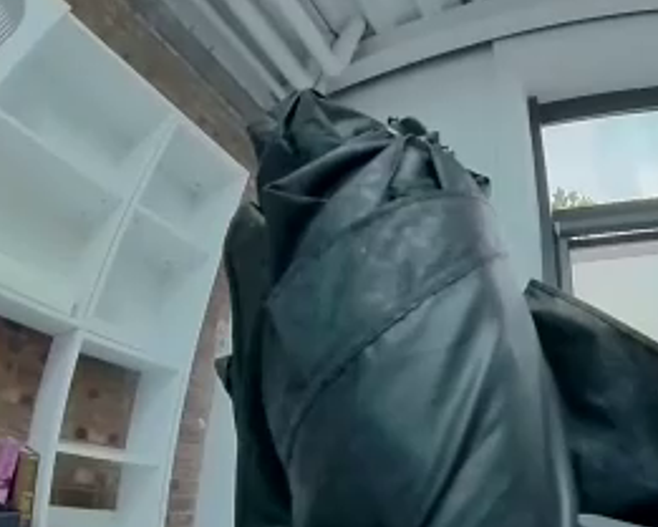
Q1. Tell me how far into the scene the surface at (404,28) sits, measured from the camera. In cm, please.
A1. 176.0 cm.

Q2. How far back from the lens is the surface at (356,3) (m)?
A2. 1.766 m.

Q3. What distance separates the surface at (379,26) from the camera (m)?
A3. 1.839 m.

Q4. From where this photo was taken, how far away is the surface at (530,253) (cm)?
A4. 94.3 cm.

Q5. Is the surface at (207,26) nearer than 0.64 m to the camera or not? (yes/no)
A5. No.

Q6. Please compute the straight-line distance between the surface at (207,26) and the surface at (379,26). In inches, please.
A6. 32.0 in.

